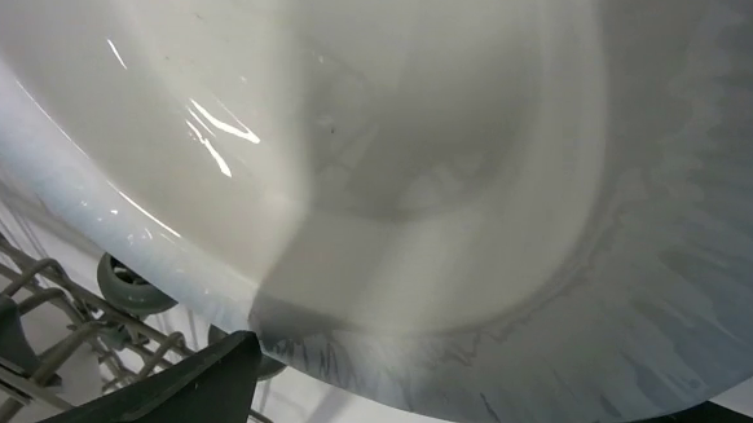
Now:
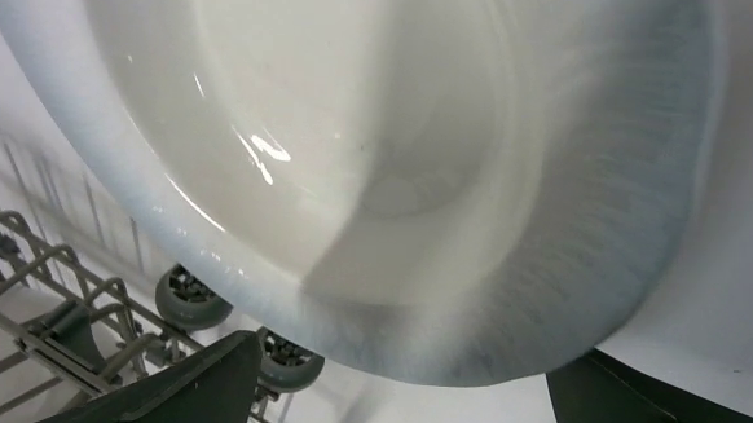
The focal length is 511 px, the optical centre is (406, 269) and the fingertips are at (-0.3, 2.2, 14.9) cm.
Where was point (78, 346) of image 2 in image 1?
[2, 344]
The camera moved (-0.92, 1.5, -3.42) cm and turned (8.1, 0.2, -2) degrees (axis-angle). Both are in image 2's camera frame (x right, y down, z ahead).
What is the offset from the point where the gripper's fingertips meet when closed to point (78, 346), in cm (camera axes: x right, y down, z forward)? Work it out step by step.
Same point in image 1: (2, 344)
Lens distortion: small
Without the rotation = (2, 344) rotated by (-8.1, -0.2, 2) degrees = (-17, 405)
Parallax in x = -17 − 78 = -95 px
Pixels from centre = -17 − 406 = -423 px
Depth = (focal length × move right − pixels from centre × move ahead) ÷ parallax = (511 × (-0.92) − (-423) × (-3.42)) ÷ (-95) = (-470.12 − 1446.66) ÷ (-95) = -1916.78 ÷ (-95) = 20.2 cm
Right of the camera ≈ -13.2 cm
Down from the camera ≈ 3.1 cm
Offset = (right, down, depth) − fingertips = (-13.2, 3.1, 20.2) − (-0.3, 2.2, 14.9) = (-12.9, 0.9, 5.3) cm
Would closing now pinch that exact spot? no
